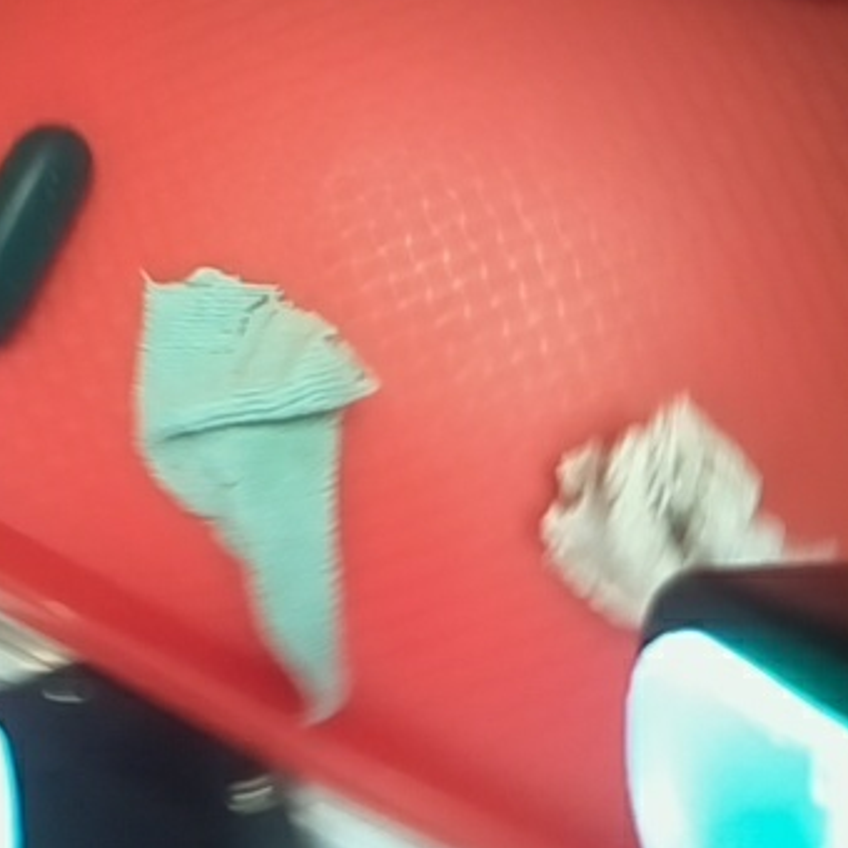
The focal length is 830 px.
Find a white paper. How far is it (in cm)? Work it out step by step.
Pixel: (659, 500)
Edge pixels: (558, 573), (756, 474)
Apparent span = sqrt((756 - 558)**2 + (573 - 474)**2) = 221 px
Real span ~ 6.5 cm
Depth = focal length * real span / apparent span = 830 * 6.5 / 221 = 24.4 cm
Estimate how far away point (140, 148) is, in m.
0.264
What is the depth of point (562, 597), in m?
0.244
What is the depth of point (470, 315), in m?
0.252
